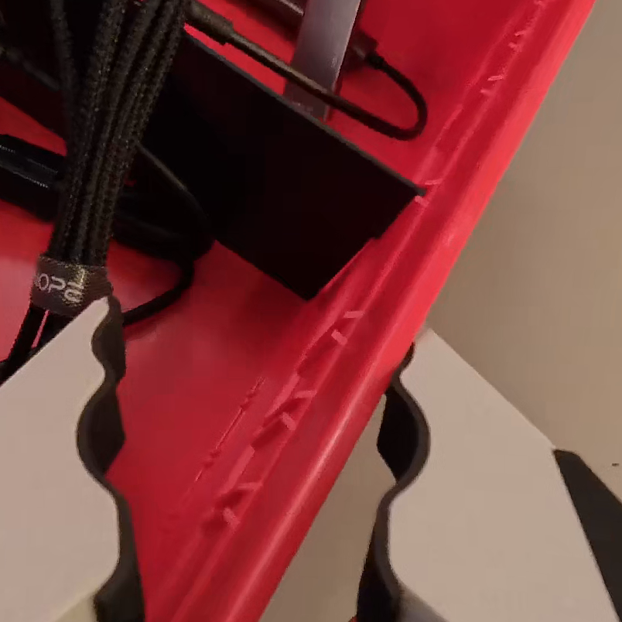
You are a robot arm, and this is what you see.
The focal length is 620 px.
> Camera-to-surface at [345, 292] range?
17.0 cm.
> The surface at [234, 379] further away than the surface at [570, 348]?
No.
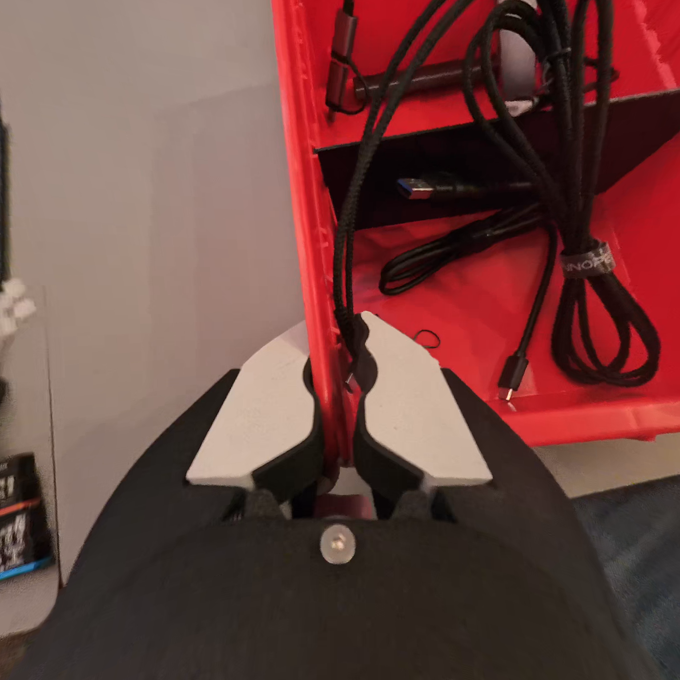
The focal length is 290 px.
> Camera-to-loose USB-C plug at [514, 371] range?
17.4 cm.
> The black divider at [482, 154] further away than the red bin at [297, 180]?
Yes.
